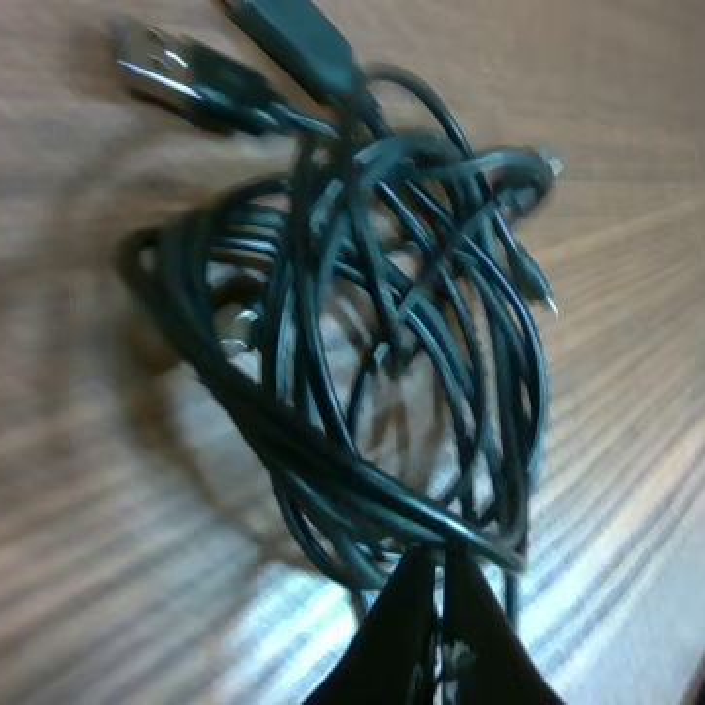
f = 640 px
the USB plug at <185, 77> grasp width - 1.4cm.
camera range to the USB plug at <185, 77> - 11.9cm.
